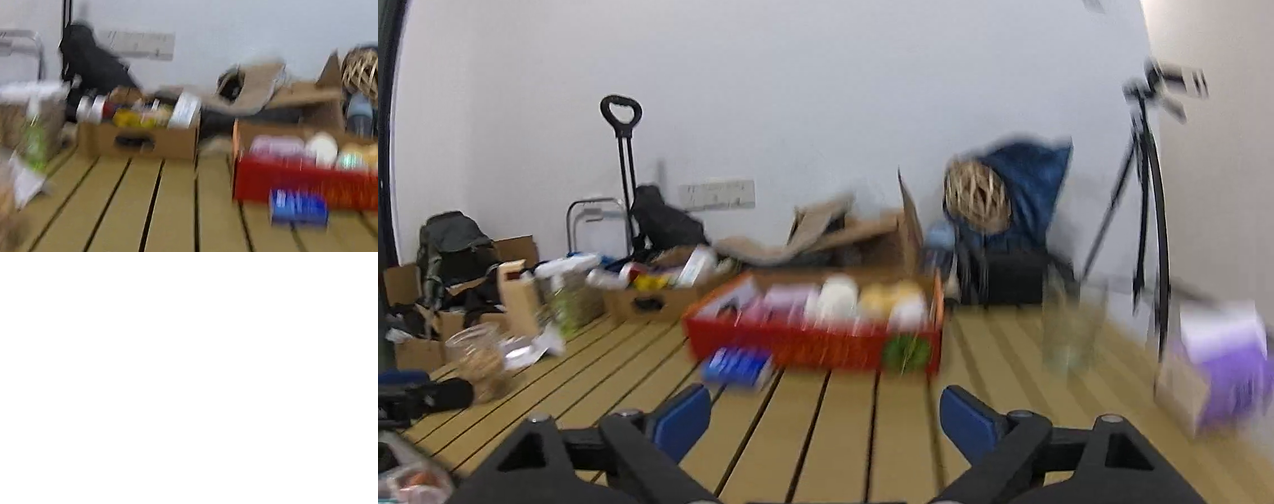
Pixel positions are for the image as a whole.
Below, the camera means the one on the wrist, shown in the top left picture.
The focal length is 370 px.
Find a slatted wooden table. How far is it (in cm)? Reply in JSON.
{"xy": [194, 229], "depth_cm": 44.1}
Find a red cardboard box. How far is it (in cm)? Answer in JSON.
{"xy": [336, 187], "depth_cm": 50.6}
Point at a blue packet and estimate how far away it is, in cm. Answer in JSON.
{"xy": [298, 206], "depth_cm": 46.9}
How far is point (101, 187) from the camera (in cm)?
51.2
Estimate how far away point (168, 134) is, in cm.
63.0
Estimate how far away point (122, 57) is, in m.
1.155
